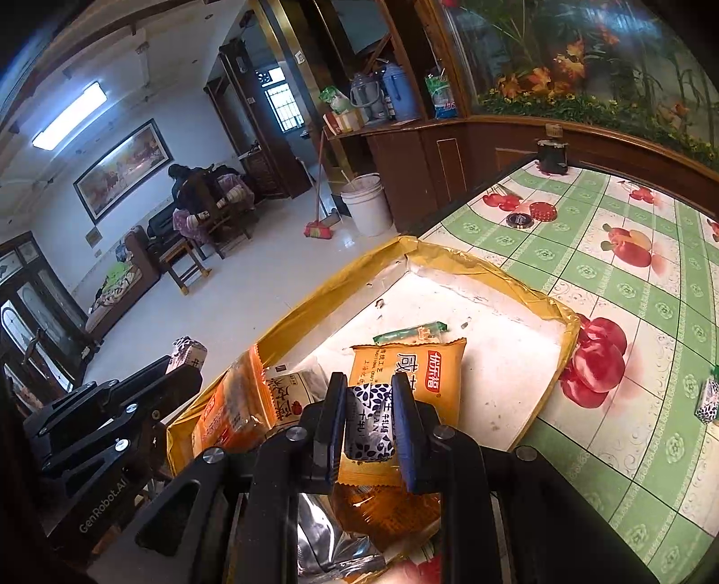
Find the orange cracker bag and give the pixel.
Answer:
(407, 375)

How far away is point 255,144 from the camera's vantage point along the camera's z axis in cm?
344.5

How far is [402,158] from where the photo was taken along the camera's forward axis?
1.320 m

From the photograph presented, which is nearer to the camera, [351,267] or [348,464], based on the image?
[348,464]

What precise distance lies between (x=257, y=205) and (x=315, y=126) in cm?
248.9

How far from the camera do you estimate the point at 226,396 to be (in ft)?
0.558

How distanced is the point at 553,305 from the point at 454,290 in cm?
9.5

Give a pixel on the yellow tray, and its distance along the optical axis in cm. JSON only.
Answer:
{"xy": [488, 268], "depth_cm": 20.1}

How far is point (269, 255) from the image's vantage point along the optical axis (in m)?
2.305

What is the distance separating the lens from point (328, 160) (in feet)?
6.494

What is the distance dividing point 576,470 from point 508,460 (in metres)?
0.110

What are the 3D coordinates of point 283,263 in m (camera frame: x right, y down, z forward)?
(-0.663, -0.368, 2.104)

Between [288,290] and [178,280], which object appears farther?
[178,280]

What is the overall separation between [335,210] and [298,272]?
0.814 m

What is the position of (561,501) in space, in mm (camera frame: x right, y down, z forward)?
(49, 49, 44)

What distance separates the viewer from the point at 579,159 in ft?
2.385

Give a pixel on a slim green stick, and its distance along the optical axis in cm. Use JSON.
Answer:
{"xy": [410, 331], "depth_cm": 20.9}

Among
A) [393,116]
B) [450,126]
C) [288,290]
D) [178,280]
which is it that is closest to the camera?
[450,126]

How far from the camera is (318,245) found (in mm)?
2116

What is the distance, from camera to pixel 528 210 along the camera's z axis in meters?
0.307
